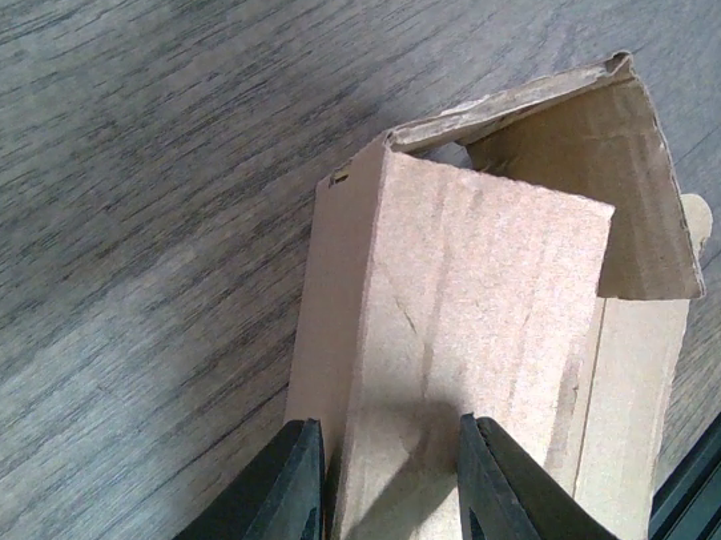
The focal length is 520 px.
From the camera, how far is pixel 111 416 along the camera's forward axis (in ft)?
0.511

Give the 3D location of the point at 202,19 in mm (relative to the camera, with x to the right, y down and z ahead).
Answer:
(-47, -75, 155)

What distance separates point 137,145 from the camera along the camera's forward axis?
152 mm

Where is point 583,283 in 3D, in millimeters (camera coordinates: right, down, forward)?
(43, 3, 99)

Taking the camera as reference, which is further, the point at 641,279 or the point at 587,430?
the point at 587,430

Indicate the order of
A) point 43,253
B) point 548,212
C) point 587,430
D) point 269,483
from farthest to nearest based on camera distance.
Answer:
point 587,430 → point 43,253 → point 548,212 → point 269,483

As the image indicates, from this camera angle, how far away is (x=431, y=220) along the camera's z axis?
0.088 m

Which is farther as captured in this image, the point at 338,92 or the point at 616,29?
the point at 616,29

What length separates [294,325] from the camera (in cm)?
17.5

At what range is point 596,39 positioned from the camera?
0.708 feet

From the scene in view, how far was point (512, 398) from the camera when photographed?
0.319 feet

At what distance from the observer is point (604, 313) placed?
8.10 inches

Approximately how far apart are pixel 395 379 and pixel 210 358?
9.3cm

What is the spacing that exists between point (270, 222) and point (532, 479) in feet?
0.400

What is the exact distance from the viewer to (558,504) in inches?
2.36

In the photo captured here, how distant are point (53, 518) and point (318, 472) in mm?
106

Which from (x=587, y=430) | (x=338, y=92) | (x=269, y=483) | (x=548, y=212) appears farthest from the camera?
(x=587, y=430)

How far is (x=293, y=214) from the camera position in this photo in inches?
6.75

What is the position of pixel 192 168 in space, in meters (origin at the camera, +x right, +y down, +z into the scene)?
(-0.050, -0.031, 0.158)

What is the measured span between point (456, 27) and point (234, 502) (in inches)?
7.06

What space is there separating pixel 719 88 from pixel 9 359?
31.8 cm

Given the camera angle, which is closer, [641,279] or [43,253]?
[641,279]

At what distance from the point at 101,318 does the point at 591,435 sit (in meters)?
0.183
